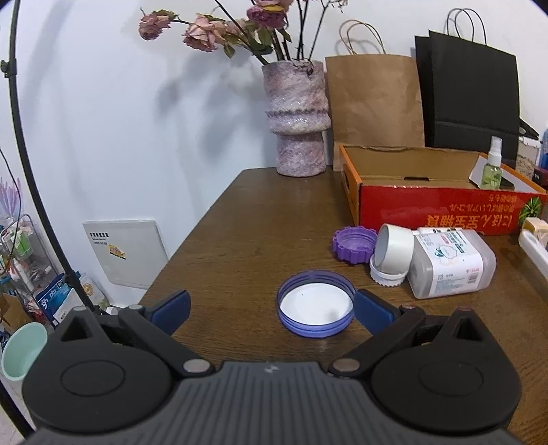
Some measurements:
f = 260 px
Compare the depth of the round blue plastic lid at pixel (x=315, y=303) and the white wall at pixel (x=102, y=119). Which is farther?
The white wall

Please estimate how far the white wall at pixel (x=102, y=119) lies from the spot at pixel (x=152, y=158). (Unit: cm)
Approx. 24.8 cm

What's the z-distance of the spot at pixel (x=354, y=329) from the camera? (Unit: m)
Approx. 0.192 m

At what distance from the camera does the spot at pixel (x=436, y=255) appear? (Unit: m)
Approx. 0.191 m

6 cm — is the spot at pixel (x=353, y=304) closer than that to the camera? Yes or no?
No

